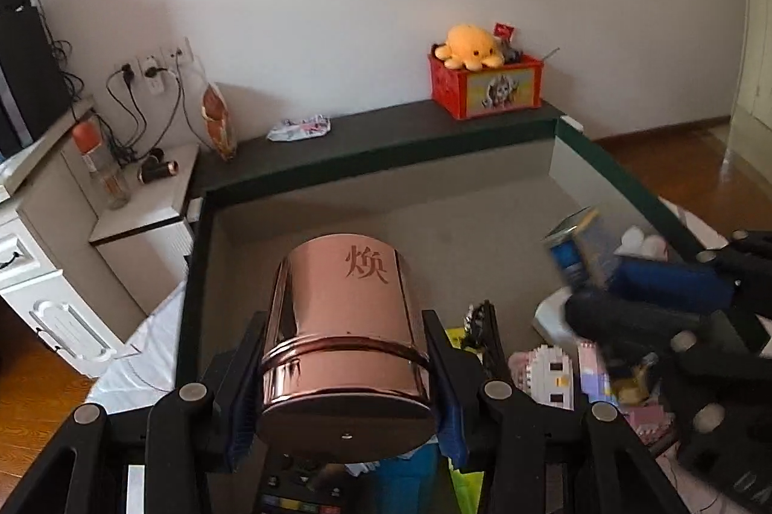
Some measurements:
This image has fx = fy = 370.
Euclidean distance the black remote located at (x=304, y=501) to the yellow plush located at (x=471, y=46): 42.4 inches
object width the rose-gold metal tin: 1.5 inches
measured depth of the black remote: 4.9 inches
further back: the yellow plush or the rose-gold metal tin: the yellow plush
